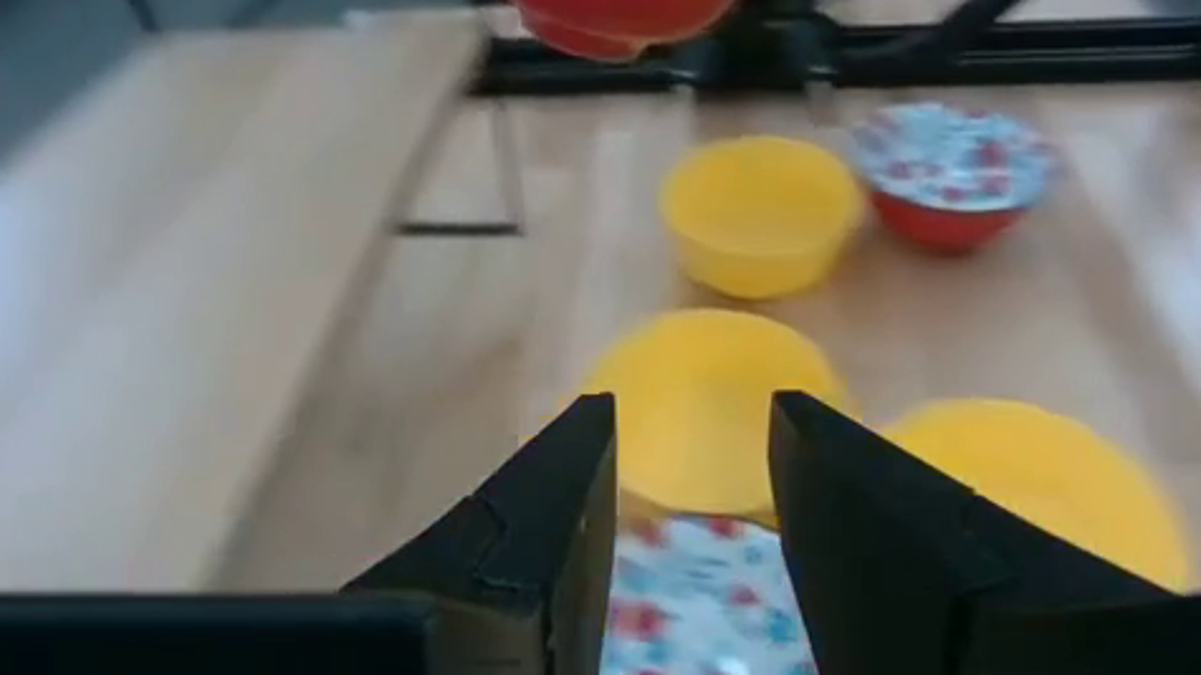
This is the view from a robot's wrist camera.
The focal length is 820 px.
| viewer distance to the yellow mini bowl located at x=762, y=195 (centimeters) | 53.7 |
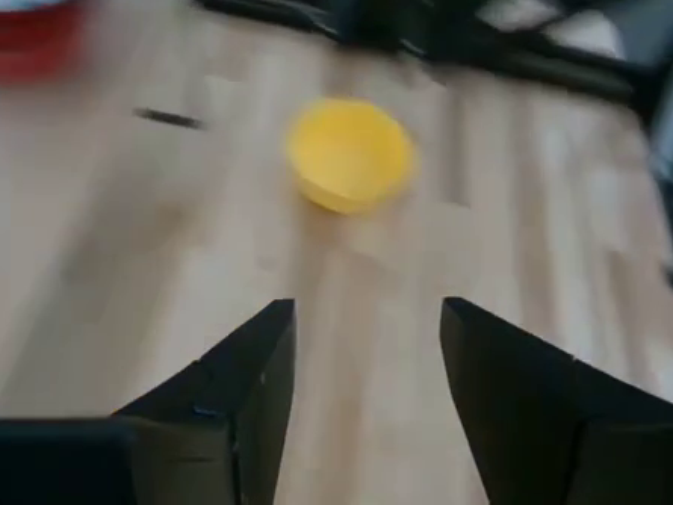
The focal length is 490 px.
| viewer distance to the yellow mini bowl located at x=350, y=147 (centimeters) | 51.1 |
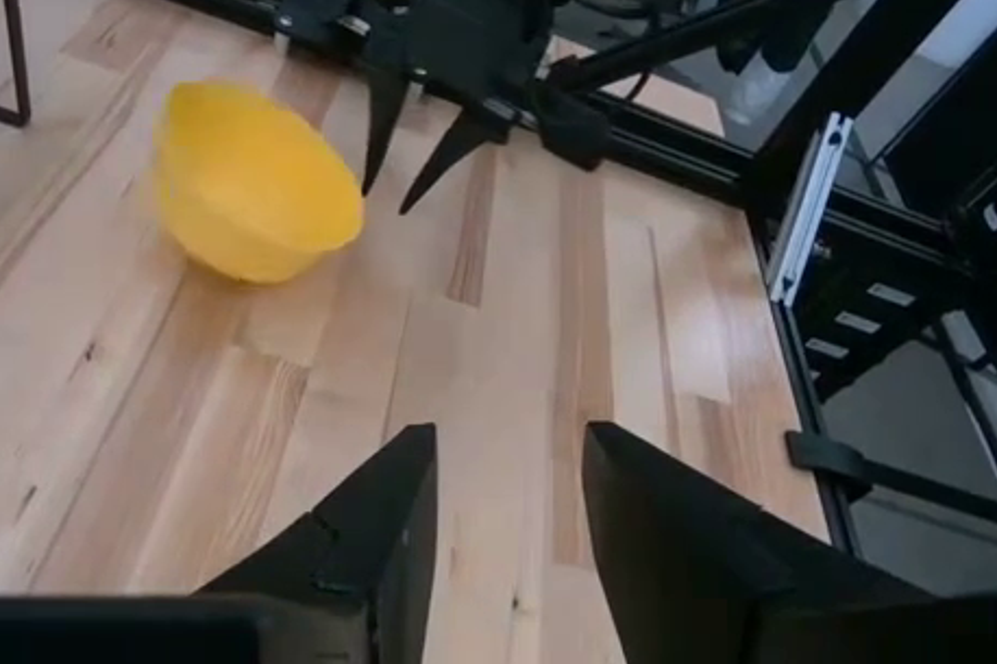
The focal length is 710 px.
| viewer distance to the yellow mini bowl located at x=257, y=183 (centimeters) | 42.8 |
